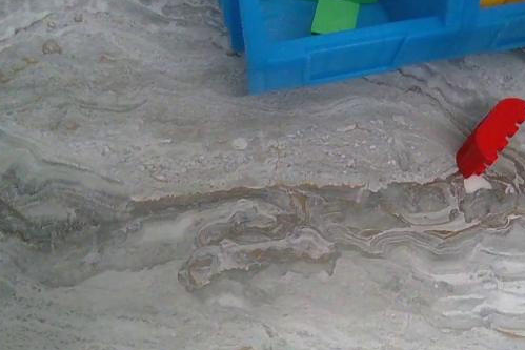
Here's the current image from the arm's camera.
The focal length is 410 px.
(1) Poking the small green plastic brick near [335, 15] so it drifts away from the red lego near [487, 140]: right or left side, as the camera sees it?
Solution: right
(2) If a tool must reach the red lego near [487, 140] from the side facing the small green plastic brick near [335, 15], is that left or right, from the camera's view?
Solution: left
(3) Sliding the blue bin near [424, 19] straight sideways out of the frame, which way is the longer trip, right or left?
Solution: left
(4) Trimming the image from the bottom edge upward, which of the small green plastic brick near [335, 15] or the red lego near [487, 140] stays visible longer?
Solution: the small green plastic brick
